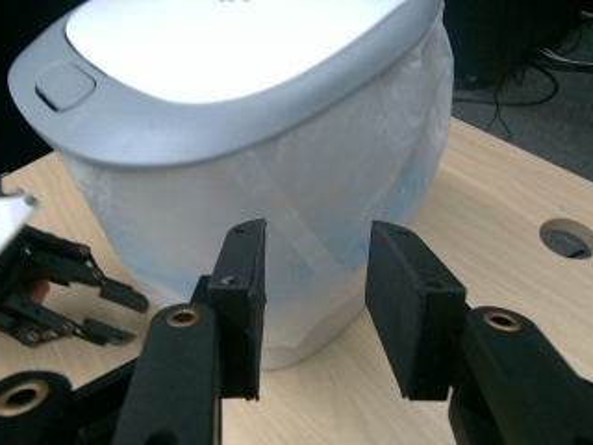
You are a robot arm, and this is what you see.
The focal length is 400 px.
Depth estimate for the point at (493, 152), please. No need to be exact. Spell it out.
Forty-eight centimetres.

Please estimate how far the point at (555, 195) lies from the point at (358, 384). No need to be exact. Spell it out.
Twenty-nine centimetres.

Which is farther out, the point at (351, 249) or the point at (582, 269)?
The point at (582, 269).

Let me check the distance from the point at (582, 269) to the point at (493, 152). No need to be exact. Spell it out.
Seventeen centimetres.

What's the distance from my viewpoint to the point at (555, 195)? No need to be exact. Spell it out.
Forty-three centimetres.

